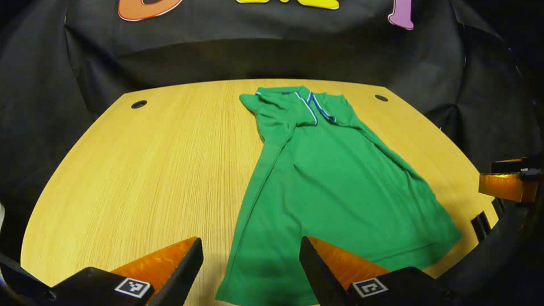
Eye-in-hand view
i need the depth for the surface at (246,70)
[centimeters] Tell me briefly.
53.4 centimetres from the camera.

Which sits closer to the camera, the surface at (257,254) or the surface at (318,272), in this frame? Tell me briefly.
Should be the surface at (318,272).

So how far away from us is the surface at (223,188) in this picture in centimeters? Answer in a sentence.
That's 22.8 centimetres.

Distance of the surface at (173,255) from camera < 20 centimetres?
Yes.

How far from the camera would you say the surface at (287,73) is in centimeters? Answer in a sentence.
The camera is 56.5 centimetres from the surface at (287,73).

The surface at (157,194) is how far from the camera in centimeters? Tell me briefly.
Close to 20.7 centimetres.

